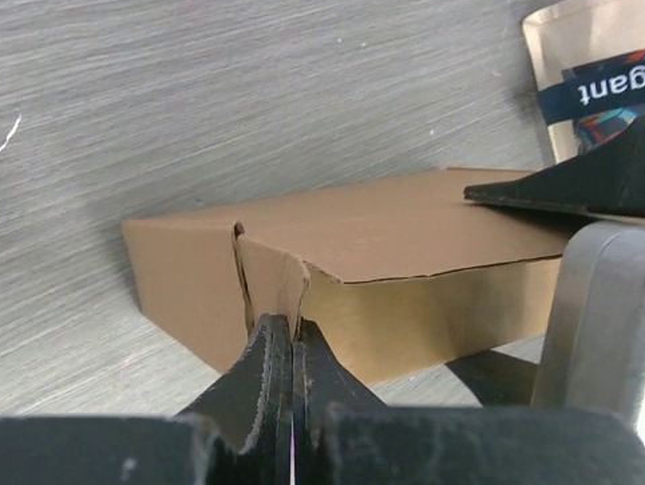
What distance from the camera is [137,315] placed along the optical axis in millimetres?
324

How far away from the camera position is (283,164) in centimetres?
37.5

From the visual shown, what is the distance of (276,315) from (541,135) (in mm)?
446

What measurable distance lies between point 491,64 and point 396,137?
0.425 feet

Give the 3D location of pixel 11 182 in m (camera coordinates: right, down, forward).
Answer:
(-0.176, -0.034, 0.290)

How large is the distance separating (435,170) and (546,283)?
225mm

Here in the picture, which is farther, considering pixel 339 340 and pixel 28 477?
pixel 339 340

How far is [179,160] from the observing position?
33.9cm

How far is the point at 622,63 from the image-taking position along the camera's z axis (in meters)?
0.437

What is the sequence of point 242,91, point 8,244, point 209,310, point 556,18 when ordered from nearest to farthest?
point 209,310, point 8,244, point 242,91, point 556,18

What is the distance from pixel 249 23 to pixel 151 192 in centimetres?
13.5

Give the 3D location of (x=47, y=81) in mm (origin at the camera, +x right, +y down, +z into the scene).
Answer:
(-159, -93, 300)

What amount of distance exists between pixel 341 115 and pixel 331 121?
0.011 m

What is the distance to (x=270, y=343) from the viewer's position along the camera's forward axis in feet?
0.383

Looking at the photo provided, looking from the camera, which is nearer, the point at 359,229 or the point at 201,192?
the point at 359,229

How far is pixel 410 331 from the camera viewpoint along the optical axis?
0.669 ft

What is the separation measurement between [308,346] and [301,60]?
0.308 m

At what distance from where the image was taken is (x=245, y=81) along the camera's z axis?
1.186ft

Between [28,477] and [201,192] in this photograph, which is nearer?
[28,477]

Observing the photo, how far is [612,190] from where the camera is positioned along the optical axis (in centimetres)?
14.9

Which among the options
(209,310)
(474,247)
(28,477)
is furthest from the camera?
(209,310)

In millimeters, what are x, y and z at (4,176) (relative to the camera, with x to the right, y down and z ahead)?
(-179, -37, 289)

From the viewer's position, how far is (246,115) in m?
0.362
